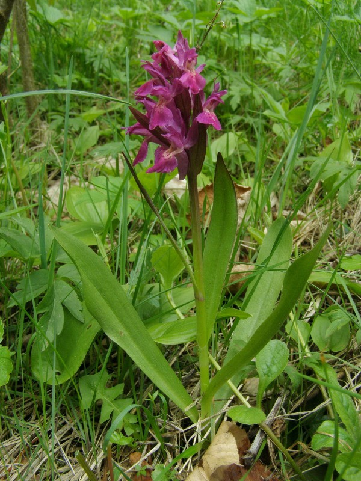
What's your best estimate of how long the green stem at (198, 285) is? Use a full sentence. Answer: The longest side of the green stem at (198, 285) is approximately 12.2 cm.
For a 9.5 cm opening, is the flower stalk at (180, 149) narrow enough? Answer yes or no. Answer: Yes.
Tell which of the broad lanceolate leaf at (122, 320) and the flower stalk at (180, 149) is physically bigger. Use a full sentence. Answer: When sizing up the flower stalk at (180, 149) and the broad lanceolate leaf at (122, 320), the larger one is the flower stalk.
